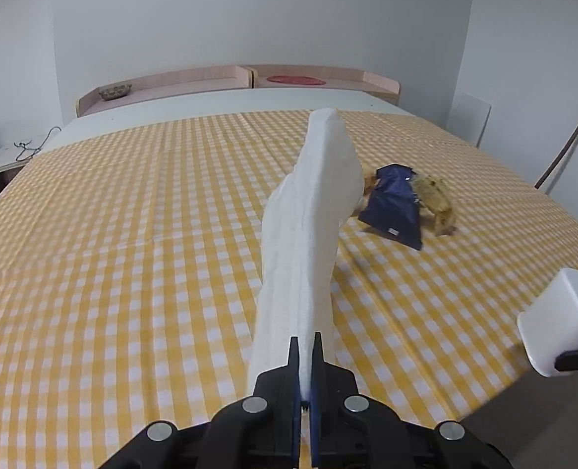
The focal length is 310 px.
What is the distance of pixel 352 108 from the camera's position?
2.856 feet

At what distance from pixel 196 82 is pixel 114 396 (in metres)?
1.571

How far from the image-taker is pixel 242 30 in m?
1.356

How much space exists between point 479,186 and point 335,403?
0.547 meters

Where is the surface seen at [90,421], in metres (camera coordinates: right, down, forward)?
(-0.131, 0.115, 0.138)

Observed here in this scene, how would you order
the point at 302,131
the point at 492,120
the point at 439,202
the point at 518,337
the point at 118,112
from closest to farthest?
the point at 518,337 < the point at 439,202 < the point at 302,131 < the point at 118,112 < the point at 492,120

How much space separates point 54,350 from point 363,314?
0.826ft

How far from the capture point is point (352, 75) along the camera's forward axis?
5.344ft

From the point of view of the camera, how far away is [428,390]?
0.174 meters

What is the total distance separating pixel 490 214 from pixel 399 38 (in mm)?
1741

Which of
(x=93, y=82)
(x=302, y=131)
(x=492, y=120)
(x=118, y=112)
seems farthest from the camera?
(x=492, y=120)

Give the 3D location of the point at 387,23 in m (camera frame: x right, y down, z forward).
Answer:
(0.573, -1.332, 1.491)

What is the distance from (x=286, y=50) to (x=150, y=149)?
131.7 centimetres

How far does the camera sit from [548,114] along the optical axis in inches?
47.36

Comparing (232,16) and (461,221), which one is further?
(232,16)

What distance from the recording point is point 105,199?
36.7cm

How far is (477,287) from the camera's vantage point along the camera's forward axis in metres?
0.261

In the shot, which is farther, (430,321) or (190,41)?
(190,41)

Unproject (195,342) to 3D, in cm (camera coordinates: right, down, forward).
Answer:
(-6.8, 7.6, 20.2)

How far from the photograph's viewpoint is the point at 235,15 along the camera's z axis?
1293 mm

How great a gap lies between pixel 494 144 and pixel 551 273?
182.8 centimetres

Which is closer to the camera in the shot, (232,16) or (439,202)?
(439,202)

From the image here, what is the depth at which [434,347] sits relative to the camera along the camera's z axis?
0.670 ft
